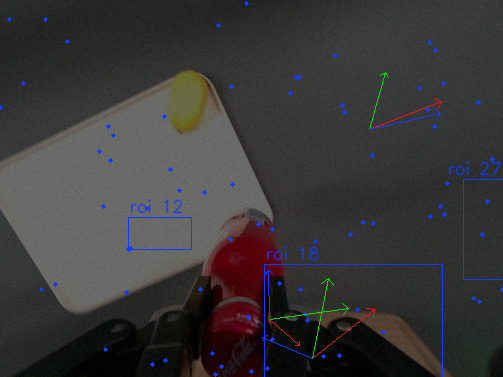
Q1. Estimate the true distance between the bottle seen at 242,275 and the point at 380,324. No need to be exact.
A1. approximately 16 inches

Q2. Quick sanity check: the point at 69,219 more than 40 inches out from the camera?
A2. no

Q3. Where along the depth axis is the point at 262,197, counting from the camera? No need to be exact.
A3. approximately 18 inches

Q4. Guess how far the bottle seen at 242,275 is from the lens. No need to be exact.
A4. approximately 6 inches

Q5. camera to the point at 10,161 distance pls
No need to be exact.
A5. approximately 18 inches

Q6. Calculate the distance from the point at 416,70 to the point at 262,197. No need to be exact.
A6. approximately 12 inches

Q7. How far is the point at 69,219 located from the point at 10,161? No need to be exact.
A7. approximately 5 inches

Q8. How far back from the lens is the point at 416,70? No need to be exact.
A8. approximately 17 inches

